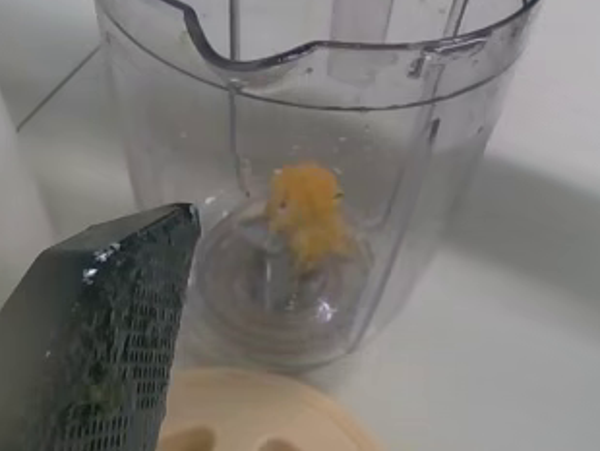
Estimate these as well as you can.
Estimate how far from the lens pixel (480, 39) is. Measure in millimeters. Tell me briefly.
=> In camera coordinates, pixel (480, 39) has a depth of 171 millimetres.
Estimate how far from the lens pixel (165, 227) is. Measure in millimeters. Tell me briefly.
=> In camera coordinates, pixel (165, 227) has a depth of 91 millimetres.
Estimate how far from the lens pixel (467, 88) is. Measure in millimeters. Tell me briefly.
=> In camera coordinates, pixel (467, 88) has a depth of 186 millimetres.
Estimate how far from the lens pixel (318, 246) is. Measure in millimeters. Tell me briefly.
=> In camera coordinates, pixel (318, 246) has a depth of 231 millimetres.
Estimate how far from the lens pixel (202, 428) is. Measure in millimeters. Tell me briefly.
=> In camera coordinates, pixel (202, 428) has a depth of 270 millimetres.
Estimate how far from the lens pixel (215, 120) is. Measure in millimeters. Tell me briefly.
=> In camera coordinates, pixel (215, 120) has a depth of 186 millimetres.
